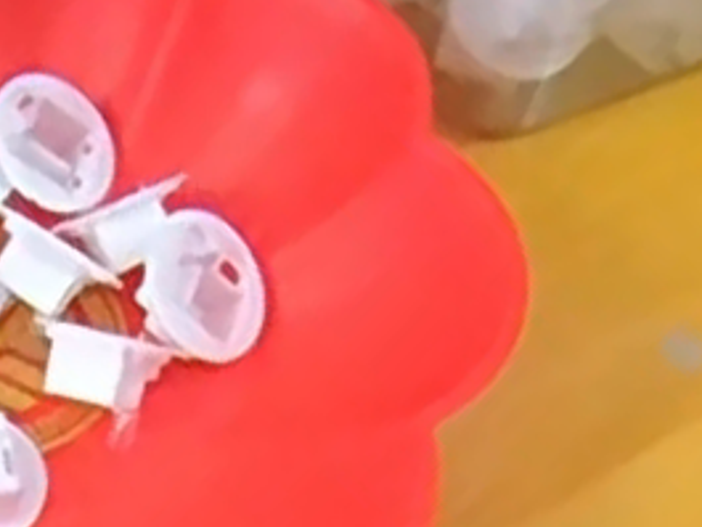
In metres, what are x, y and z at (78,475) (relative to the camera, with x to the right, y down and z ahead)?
(-0.057, 0.044, 0.354)

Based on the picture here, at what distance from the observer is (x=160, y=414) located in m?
0.37

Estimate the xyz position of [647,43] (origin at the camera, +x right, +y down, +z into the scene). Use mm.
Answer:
(71, -53, 428)

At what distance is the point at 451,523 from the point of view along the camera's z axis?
362 mm

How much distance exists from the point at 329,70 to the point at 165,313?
0.07 metres

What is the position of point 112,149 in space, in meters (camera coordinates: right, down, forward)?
(-0.056, -0.027, 0.397)

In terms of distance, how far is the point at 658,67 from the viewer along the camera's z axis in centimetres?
43.5

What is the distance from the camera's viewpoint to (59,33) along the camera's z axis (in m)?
0.40

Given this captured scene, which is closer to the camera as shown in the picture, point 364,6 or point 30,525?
point 30,525

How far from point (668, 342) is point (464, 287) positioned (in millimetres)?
68

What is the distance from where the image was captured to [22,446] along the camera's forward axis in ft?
1.15

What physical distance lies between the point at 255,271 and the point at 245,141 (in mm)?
36

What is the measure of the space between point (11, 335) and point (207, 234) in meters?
0.05

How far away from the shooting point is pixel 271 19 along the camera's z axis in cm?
39.4

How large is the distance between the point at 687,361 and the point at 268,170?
0.340ft

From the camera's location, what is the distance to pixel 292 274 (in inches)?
14.92

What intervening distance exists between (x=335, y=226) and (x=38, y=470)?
0.09m

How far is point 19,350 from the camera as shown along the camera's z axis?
36.8 cm

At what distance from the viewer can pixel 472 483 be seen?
1.205ft

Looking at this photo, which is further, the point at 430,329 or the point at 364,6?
the point at 364,6
